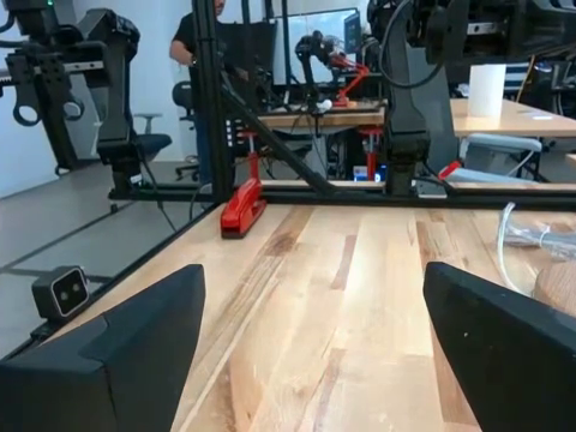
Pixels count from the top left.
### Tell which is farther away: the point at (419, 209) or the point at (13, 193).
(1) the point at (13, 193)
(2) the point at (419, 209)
1

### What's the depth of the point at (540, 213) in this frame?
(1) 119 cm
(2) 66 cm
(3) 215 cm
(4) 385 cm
2

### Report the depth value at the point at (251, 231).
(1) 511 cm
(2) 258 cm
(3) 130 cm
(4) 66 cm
4

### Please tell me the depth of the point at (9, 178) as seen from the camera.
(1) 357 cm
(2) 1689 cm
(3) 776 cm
1

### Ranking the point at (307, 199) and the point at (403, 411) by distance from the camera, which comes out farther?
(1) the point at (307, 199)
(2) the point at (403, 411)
1

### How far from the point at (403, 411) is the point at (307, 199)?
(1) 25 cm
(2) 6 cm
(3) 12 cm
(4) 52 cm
4

